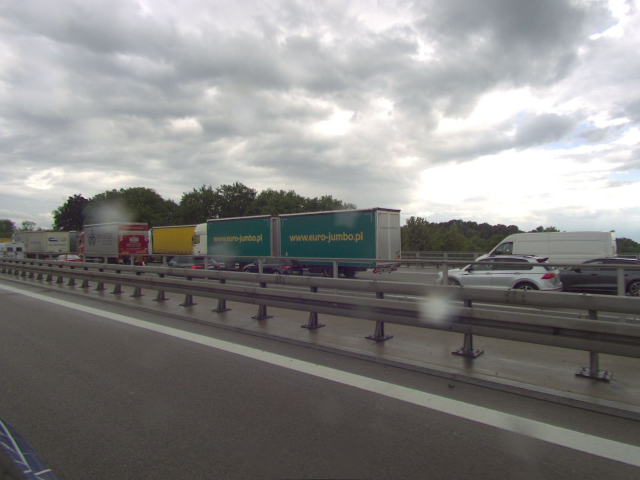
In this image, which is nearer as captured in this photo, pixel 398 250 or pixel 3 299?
pixel 3 299

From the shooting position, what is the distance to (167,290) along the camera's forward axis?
30.6 ft

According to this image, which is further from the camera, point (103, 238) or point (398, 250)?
point (103, 238)

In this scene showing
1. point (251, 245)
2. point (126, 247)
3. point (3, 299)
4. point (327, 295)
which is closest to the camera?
point (327, 295)

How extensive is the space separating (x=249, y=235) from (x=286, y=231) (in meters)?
3.96

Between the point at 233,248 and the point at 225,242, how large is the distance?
39.8 inches

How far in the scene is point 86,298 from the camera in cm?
1135

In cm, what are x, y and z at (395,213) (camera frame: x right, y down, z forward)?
(442, -153, 2322)

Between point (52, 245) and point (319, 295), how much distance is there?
166ft

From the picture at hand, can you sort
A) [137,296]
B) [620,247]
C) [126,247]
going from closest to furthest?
1. [137,296]
2. [620,247]
3. [126,247]

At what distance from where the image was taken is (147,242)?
35.8 m

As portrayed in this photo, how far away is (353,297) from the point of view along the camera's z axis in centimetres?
949

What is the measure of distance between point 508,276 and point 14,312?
14340 mm

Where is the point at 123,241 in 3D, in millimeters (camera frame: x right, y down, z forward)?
(-16719, 148, 34250)

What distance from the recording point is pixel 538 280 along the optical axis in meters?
13.2

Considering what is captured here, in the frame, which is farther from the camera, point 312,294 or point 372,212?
point 372,212

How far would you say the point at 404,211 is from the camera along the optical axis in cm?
2352

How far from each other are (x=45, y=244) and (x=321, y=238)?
41309 mm

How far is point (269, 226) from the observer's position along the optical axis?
89.6 feet

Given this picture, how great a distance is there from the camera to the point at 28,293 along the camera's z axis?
13.3 m

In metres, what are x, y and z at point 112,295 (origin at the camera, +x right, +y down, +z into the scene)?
(-6.05, 1.56, 11.74)

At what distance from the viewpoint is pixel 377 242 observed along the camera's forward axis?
21628 mm

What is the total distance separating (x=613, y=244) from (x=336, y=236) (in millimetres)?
13620
